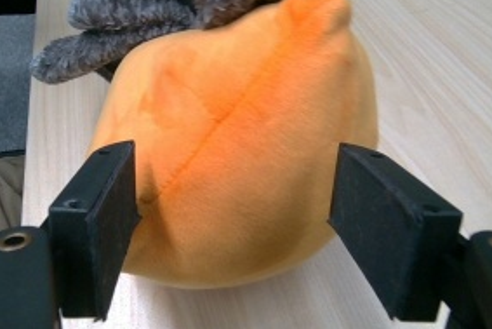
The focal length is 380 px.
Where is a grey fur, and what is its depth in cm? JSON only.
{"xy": [127, 11], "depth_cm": 16.4}
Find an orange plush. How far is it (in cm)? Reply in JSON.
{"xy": [240, 98], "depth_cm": 12.6}
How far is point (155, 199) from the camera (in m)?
0.110
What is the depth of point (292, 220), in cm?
10.8
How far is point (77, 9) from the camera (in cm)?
16.3
